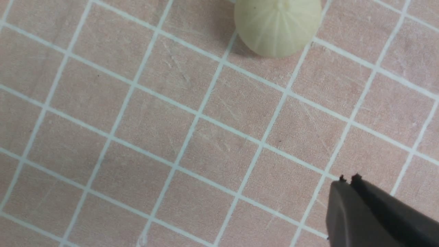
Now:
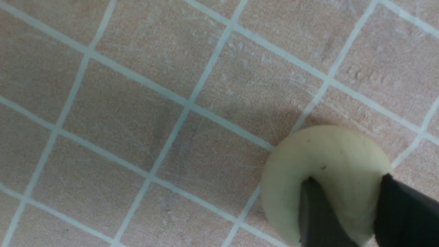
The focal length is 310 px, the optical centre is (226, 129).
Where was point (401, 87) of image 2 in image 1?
out of view
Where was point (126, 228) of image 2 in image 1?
[140, 76]
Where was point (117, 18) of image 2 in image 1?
out of view
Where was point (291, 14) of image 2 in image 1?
out of view
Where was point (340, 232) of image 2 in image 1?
on the gripper
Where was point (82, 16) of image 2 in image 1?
out of view
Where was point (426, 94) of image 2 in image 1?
out of view
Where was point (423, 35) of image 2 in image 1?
out of view
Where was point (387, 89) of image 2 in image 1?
out of view
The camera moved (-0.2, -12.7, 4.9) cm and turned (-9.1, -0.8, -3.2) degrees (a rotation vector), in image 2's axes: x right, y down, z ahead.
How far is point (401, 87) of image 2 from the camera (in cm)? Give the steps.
Match in image 1: out of view, so can't triangulate
Estimated depth ≈ 14.9 cm
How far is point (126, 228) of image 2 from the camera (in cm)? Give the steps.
Match in image 1: (140, 76)
Lens distortion: small
Without the rotation = (140, 76) rotated by (9.1, 0.8, 3.2) degrees = (146, 19)
Disparity in y = 19 - 228 = -209 px
Pixels from centre = 19 - 129 = -110 px
Depth = (focal length · move down - pixels from centre · move ahead) / disparity = (310 · (-12.7) - (-110) · 4.9) / (-209) = (-3937 - (-539)) / (-209) = -3398 / (-209) = 16.3 cm
